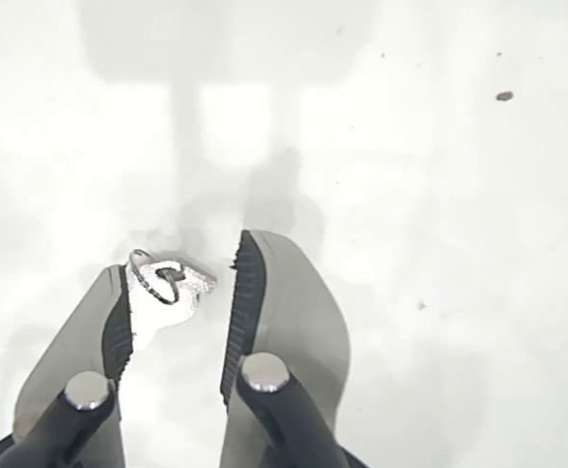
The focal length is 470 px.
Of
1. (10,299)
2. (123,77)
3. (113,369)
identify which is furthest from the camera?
(10,299)

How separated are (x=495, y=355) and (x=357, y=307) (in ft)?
0.174

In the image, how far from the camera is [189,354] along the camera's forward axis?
16.2 cm

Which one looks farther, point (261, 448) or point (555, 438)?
point (555, 438)

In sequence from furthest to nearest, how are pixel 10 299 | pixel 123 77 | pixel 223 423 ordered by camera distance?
pixel 223 423 → pixel 10 299 → pixel 123 77

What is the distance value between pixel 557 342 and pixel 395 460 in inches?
2.94

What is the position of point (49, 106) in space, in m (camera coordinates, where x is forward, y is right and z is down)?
(0.124, -0.067, -0.037)

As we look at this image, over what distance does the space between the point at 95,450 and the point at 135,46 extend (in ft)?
0.329

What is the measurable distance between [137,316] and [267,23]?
0.100 m

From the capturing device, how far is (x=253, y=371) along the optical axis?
85mm

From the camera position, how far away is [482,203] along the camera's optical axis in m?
0.147

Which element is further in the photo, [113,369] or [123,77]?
[123,77]

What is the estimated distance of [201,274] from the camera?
146 millimetres

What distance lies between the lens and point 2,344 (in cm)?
15.5

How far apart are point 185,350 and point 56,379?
78 mm

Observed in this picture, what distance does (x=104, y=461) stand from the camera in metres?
0.076

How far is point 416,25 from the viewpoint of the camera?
0.126m

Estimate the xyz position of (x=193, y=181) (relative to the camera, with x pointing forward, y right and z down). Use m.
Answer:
(0.137, -0.028, -0.016)

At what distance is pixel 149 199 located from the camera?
138 millimetres

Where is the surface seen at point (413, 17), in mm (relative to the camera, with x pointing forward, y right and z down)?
(125, 31, -54)

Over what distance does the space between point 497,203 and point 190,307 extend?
9.9 cm

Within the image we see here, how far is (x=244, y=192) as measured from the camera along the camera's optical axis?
139 millimetres

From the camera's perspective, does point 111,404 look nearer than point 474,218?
Yes
